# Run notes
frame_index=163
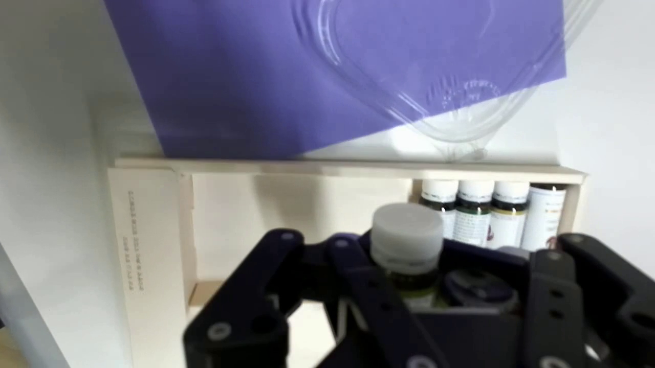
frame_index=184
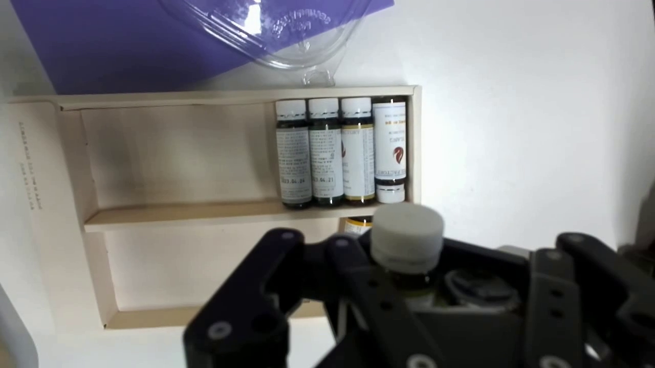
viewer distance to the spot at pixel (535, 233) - 12.5 inches
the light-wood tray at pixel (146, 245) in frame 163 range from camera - 8.5 inches
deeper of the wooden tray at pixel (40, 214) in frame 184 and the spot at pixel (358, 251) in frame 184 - the wooden tray at pixel (40, 214) in frame 184
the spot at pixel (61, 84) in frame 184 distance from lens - 11.0 inches
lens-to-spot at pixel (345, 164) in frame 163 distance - 9.2 inches
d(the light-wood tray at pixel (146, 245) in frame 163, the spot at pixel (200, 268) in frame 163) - 1.8 inches
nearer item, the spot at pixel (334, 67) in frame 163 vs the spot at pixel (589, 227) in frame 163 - the spot at pixel (334, 67) in frame 163
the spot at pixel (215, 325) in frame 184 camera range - 3.4 inches
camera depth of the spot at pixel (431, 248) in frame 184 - 4.8 inches
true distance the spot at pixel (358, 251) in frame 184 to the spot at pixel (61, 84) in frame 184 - 11.0 inches
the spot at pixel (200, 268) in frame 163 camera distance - 9.9 inches
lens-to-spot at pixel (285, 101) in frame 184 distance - 10.6 inches
